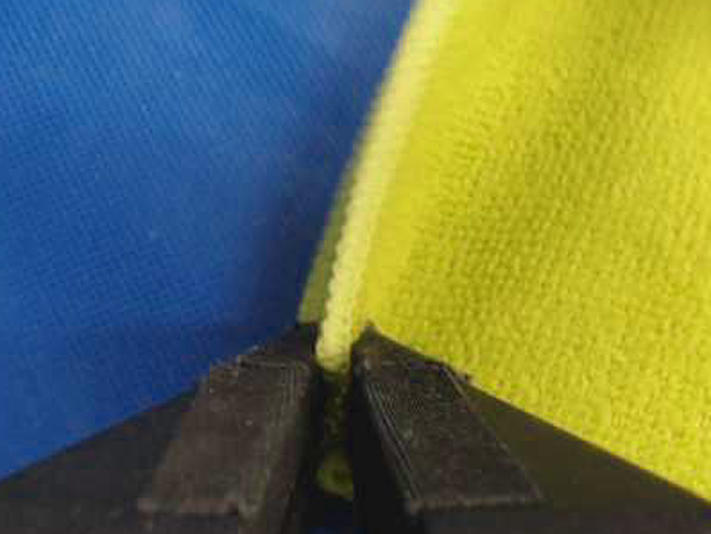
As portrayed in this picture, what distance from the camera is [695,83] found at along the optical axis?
0.17 m

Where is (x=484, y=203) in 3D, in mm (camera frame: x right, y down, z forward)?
(19, -9, 172)

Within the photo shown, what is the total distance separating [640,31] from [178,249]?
0.254ft

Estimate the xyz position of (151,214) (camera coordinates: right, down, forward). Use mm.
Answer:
(-31, -8, 174)

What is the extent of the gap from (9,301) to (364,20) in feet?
0.23

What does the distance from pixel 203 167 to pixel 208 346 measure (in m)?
0.03

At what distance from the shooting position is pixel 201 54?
7.21 inches

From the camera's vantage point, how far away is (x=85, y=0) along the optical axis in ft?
0.62

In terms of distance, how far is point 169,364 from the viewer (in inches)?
6.48

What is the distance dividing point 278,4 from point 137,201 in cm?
4.0

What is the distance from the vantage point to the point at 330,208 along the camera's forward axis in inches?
6.73

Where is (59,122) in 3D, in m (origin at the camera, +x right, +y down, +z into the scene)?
(-0.047, -0.023, 0.181)

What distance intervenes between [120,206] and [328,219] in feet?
0.11

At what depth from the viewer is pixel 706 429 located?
6.38 inches

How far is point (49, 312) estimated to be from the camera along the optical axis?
16.9 cm

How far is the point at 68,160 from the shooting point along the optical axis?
0.18 m

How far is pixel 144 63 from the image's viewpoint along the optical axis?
18.3 centimetres

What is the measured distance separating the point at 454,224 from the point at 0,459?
0.07 m
